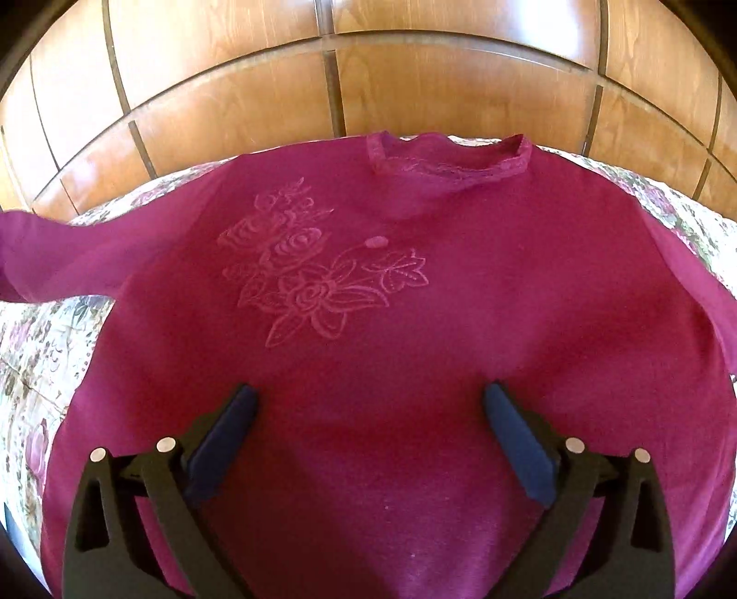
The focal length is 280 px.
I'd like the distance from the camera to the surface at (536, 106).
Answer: about 25.3 cm
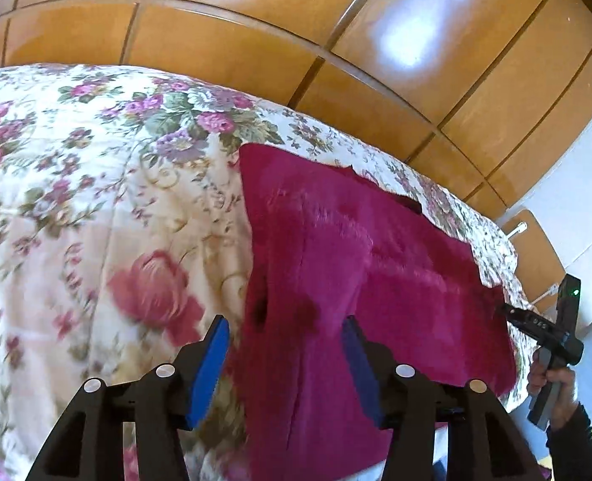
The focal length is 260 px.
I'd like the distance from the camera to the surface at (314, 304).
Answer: about 15.7 cm
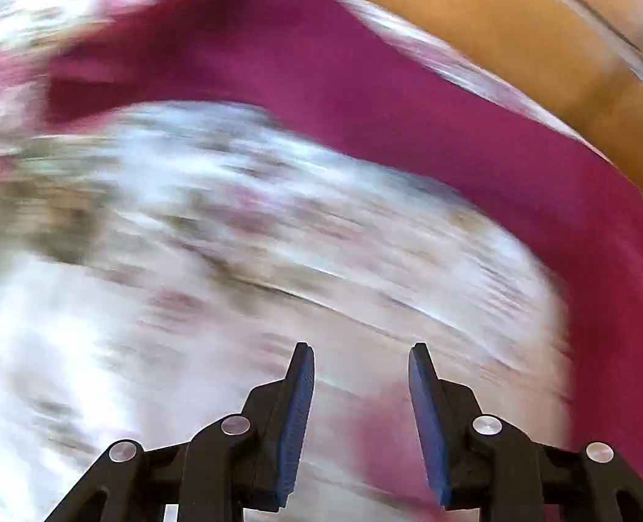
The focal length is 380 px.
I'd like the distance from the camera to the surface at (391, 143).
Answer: about 21.8 cm
